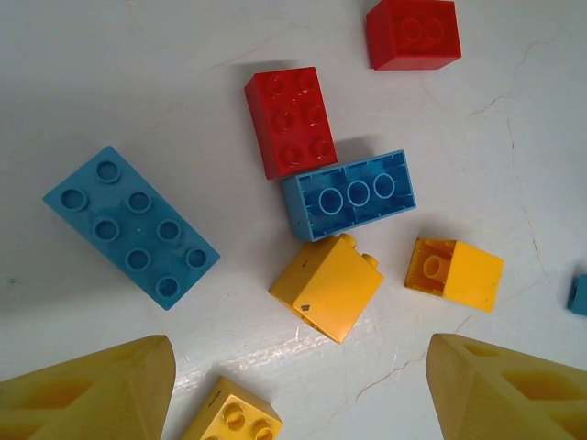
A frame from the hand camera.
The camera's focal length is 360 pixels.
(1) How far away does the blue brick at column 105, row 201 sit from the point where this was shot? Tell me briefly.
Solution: Around 5.4 inches.
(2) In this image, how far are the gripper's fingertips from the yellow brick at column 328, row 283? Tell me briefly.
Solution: It's 2.7 inches.
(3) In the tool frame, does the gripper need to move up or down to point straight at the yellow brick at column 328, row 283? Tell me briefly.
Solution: Go down.
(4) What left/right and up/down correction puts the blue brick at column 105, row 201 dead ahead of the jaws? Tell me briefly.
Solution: Move 2.9 inches to the left and 0.7 inches up.
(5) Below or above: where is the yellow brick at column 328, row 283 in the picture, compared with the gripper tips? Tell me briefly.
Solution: In the picture, the yellow brick at column 328, row 283 is above the gripper tips.
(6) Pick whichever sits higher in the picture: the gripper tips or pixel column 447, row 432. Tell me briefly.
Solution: The gripper tips are higher in the picture.
